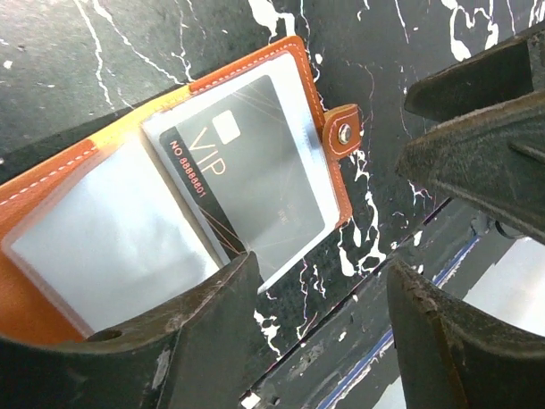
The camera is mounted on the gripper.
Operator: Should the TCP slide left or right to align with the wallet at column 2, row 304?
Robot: Left.
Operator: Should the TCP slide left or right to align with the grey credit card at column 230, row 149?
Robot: Left.
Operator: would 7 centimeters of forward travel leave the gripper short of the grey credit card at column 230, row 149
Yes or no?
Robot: No.
